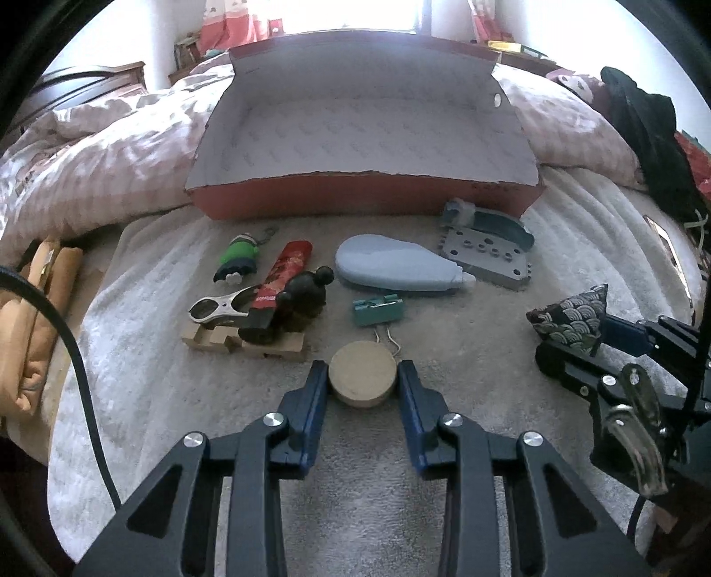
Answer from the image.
Operator: Of the round wooden disc at (362,381) and the metal opener at (217,308), which is a longer way from the camera?
Robot: The metal opener
Operator: Which of the two, the open red box at (364,196) or the teal binder clip at (377,311), is further from the camera?
Robot: The open red box
Operator: How far is the pale blue pouch at (391,269) to the dark bear figurine at (306,298)?
Robot: 5.3 centimeters
Operator: I'm wondering how far pixel (515,267) is from the metal opener at (217,308).
Robot: 19.1 centimeters
Operator: Depth to the pale blue pouch at (391,269), please.
Robot: 15.4 centimeters
Operator: Is the grey perforated plate at (488,257) less than 40 centimeters from the camera? (Y/N)
Robot: Y
Operator: Is pixel (435,229) farther from the camera than the dark bear figurine at (306,298), or is it the other way around?
Robot: Pixel (435,229)
